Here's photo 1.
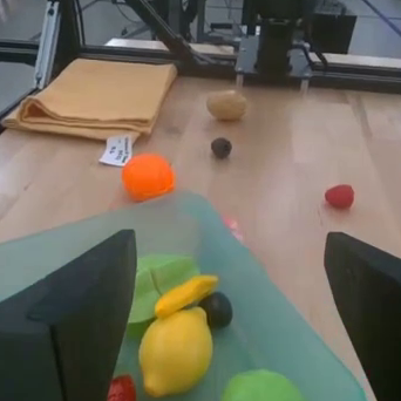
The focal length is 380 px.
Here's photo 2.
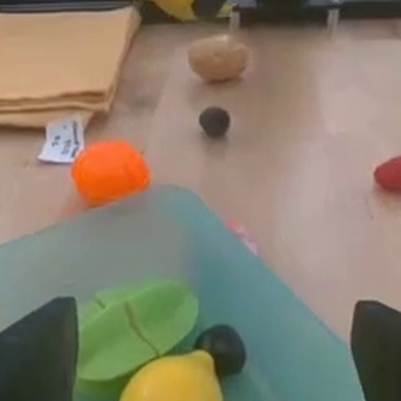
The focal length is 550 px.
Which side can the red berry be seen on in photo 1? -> left
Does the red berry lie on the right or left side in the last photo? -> right
